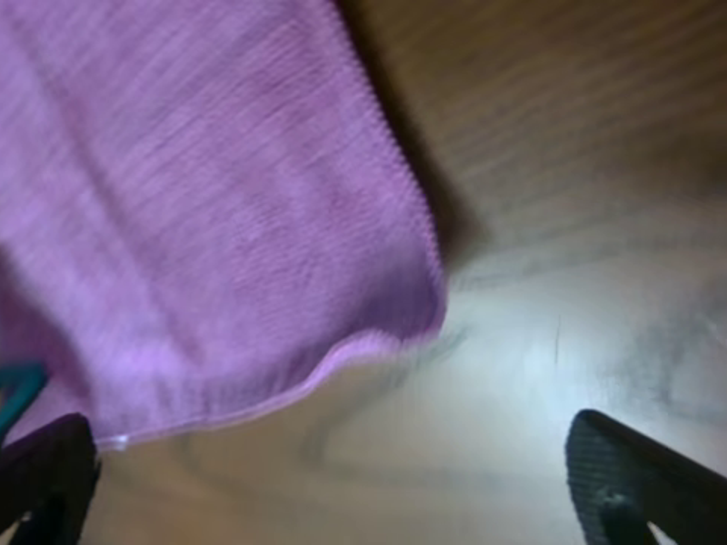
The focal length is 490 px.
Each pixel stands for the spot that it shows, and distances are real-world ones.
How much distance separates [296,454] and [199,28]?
0.183m

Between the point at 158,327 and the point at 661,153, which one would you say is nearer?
the point at 661,153

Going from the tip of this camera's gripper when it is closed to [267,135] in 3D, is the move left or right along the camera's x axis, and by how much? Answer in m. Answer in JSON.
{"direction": "left", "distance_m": 0.026}

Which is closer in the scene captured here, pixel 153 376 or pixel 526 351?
pixel 526 351

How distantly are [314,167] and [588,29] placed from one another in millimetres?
88

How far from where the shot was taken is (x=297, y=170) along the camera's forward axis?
17.2cm

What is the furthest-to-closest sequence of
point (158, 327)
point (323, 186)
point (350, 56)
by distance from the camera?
point (158, 327) > point (323, 186) > point (350, 56)

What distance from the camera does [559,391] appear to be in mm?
159

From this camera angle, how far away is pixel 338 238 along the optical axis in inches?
6.94

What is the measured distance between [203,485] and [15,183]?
0.646ft

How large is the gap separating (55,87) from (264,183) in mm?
121

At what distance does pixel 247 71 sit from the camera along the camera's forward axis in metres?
0.165

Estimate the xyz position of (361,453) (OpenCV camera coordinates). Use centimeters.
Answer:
(-0.1, 7.6, 20.8)

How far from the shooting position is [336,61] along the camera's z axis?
0.150 meters

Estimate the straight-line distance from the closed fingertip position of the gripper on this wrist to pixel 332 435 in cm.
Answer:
12.3

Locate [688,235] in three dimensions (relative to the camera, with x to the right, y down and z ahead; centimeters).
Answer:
(8.1, -0.9, 12.9)

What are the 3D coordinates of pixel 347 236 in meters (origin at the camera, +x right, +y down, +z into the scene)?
(-0.006, -0.013, 0.175)

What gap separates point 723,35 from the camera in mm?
113

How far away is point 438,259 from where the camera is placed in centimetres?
15.8

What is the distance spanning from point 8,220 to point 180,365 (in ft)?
0.460

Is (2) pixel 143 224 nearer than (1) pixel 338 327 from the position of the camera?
No

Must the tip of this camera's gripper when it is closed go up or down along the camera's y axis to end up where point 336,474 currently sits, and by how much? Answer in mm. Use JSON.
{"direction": "down", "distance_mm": 56}

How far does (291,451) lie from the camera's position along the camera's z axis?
228 millimetres

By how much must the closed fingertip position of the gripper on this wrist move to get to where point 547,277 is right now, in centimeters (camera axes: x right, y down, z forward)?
(6.1, -3.3, 5.4)

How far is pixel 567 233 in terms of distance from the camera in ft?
0.465

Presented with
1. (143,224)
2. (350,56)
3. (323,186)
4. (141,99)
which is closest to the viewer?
(350,56)

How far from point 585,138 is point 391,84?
0.056 metres
